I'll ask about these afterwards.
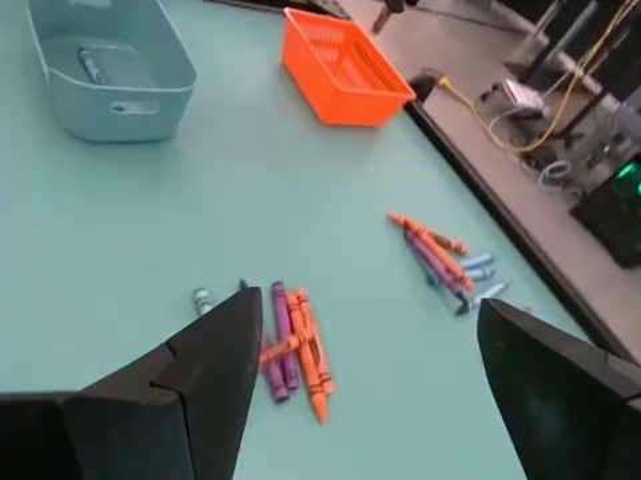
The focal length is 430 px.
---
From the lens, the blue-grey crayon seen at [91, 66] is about 387 millimeters away.
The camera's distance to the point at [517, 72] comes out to 3300 millimeters.
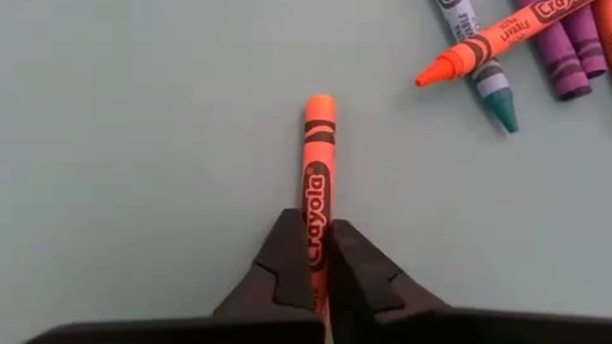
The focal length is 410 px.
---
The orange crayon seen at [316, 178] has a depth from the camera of 103 millimeters.
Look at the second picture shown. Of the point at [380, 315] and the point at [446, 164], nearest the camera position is the point at [380, 315].
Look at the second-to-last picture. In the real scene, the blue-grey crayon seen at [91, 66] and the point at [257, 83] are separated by 170 millimeters, point to point.
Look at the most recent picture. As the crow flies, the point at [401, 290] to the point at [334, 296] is 22 millimeters.
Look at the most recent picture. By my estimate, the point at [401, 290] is 71 millimeters from the camera.
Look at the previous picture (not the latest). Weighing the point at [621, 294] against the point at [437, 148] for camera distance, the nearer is the point at [437, 148].
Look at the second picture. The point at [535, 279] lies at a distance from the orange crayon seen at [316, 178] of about 64 millimeters.
